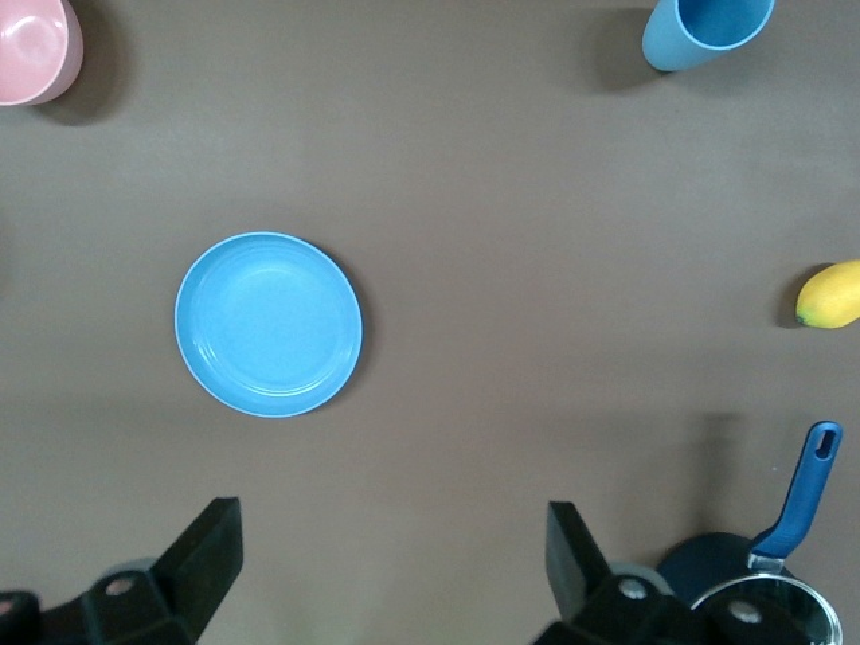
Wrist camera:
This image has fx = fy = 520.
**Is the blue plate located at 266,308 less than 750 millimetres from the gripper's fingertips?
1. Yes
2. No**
1. Yes

